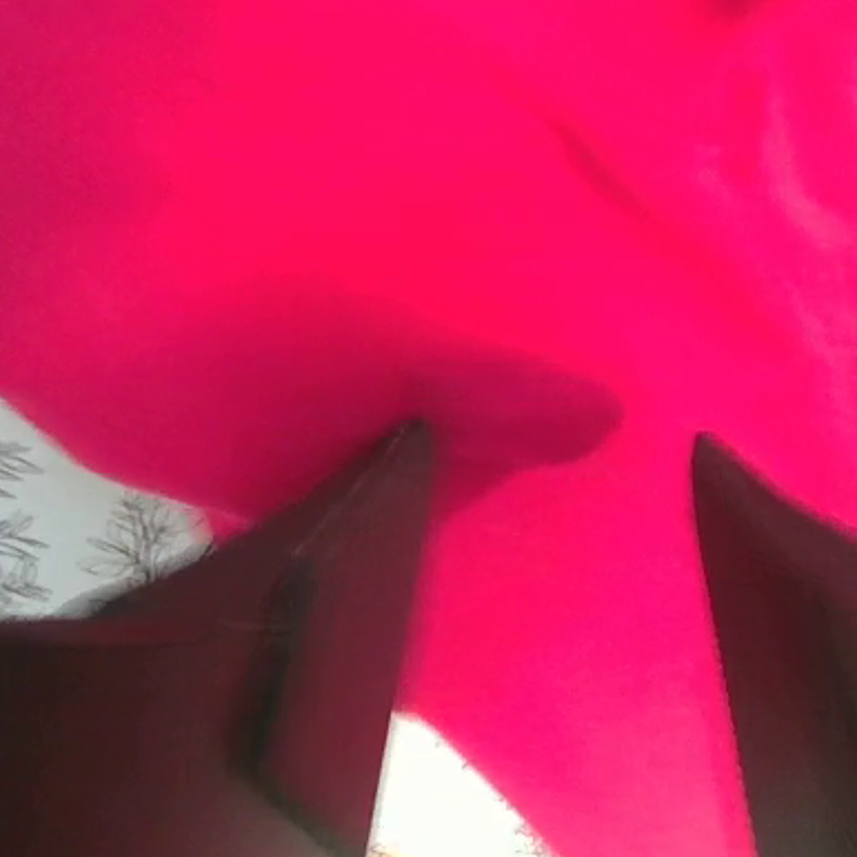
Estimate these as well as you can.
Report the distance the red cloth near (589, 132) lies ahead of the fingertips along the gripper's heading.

1.3 in

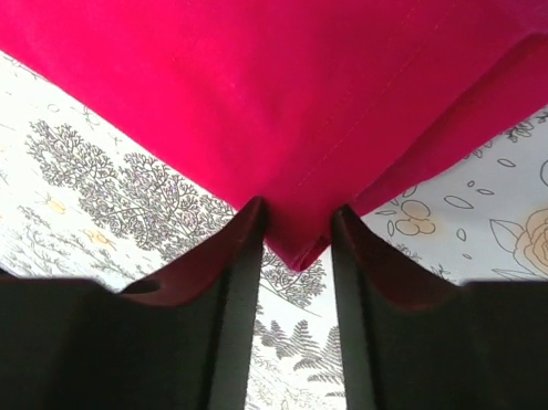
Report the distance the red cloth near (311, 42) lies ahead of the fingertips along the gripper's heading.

0.4 in

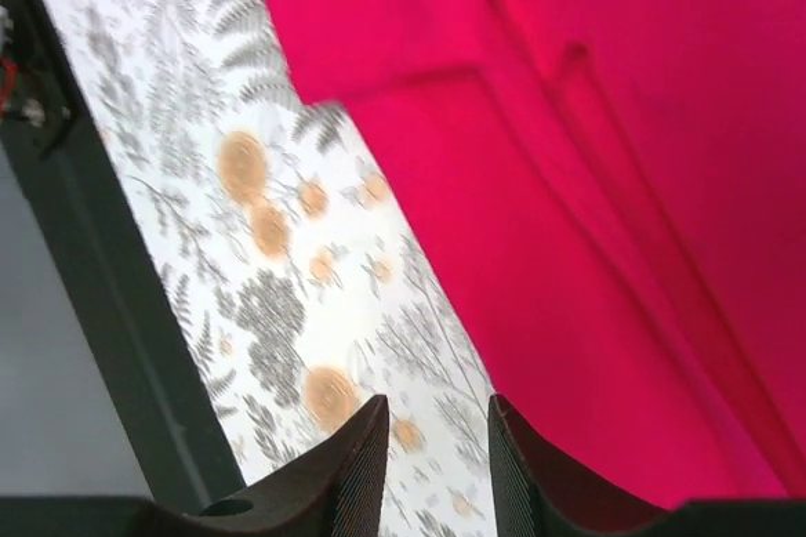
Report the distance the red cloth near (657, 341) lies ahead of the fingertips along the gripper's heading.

2.3 in

